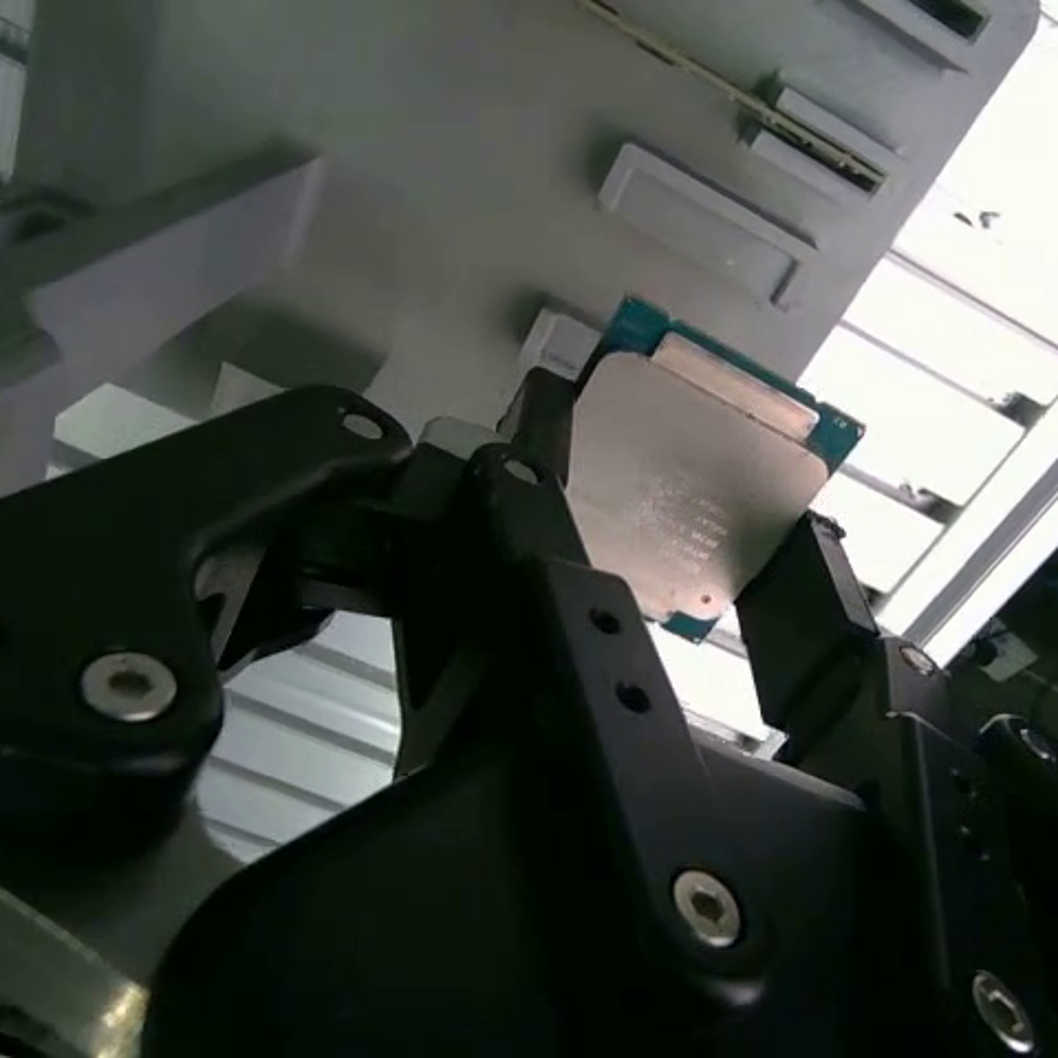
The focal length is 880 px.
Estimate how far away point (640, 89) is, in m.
0.216
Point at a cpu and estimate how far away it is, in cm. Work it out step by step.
Location: (704, 492)
Edges: (562, 400), (782, 538)
Apparent size = √((782 − 562)² + (538 − 400)²) = 260 px
Physical size ≈ 4.4 cm
Distance from the camera = focal length × physical size / apparent size = 880 × 4.4 / 260 = 14.9 cm
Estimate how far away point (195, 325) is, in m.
0.255
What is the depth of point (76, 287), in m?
0.138
